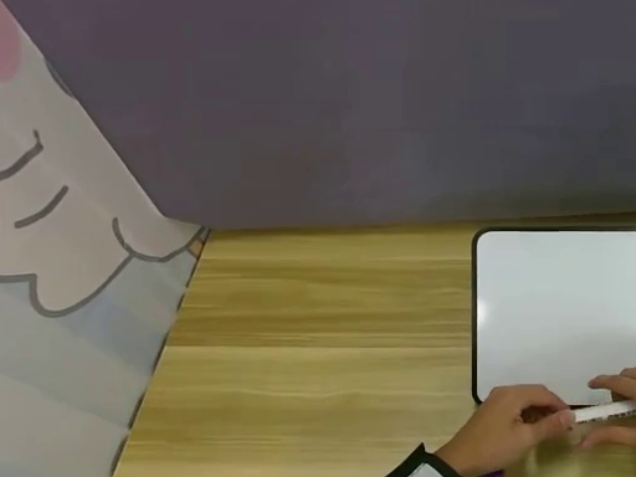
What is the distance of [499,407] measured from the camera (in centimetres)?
45.9

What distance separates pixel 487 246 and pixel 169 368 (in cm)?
39.4

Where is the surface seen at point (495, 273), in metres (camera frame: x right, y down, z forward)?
(0.174, 0.037, 0.542)

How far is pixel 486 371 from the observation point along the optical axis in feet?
1.81

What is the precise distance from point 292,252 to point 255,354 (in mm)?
160

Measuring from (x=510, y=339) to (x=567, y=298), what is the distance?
7.5cm

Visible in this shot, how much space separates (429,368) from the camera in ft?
2.03

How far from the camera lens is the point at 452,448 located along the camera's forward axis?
1.495ft

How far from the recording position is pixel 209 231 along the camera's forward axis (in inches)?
32.79

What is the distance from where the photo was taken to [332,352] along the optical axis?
66.2cm

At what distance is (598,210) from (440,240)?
23.2 centimetres

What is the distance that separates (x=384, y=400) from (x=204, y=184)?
0.35 metres

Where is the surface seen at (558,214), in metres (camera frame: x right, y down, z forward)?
(0.323, -0.040, 0.719)

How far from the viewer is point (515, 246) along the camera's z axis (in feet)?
1.74

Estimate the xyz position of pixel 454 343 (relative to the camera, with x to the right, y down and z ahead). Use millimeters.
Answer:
(154, 135, 634)

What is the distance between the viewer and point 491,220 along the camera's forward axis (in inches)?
29.52

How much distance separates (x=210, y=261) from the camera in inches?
31.09
